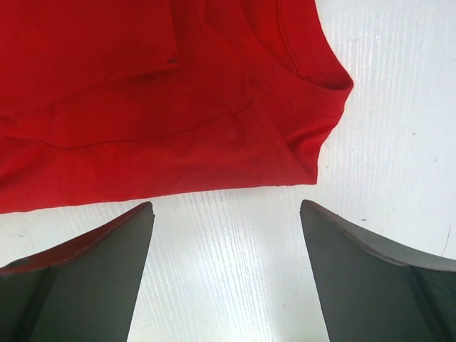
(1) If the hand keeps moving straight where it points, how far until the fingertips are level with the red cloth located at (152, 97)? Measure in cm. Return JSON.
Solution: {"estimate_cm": 7}
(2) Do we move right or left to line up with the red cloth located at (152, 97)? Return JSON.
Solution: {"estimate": "left"}
